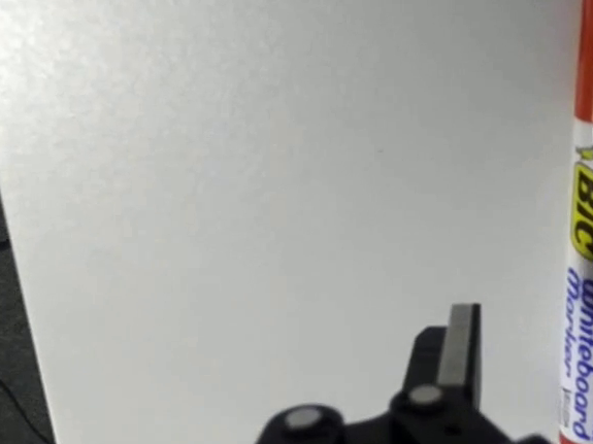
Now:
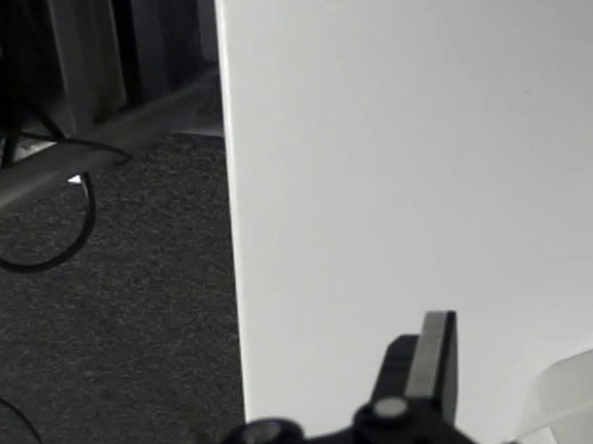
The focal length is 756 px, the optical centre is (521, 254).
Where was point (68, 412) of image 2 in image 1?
hidden
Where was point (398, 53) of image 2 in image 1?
[201, 90]
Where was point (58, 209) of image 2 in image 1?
hidden
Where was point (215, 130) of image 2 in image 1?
hidden
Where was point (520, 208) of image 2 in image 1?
[378, 301]
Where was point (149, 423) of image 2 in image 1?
hidden
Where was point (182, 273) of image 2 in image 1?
hidden
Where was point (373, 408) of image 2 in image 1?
on the gripper
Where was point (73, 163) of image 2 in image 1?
hidden
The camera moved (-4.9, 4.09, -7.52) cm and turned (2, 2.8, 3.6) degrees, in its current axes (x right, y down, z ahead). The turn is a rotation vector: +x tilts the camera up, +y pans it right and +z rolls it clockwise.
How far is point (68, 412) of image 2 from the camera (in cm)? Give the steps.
Match in image 1: hidden, so can't triangulate
Depth by eye ≈ 143.0 cm
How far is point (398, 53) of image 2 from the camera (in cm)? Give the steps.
Match in image 1: (201, 90)
Lens distortion: small
Without the rotation = (201, 90) rotated by (-2, -2.8, -3.6) degrees = (150, 136)
Disparity in x = 150 - 398 = -248 px
Pixels from centre = 150 - 521 = -371 px
Depth = (focal length × move right - pixels from centre × move ahead) / disparity = (756 × (-4.9) - (-371) × (-7.52)) / (-248) = (-3704.4 - 2789.92) / (-248) = -6494.32 / (-248) = 26.2 cm
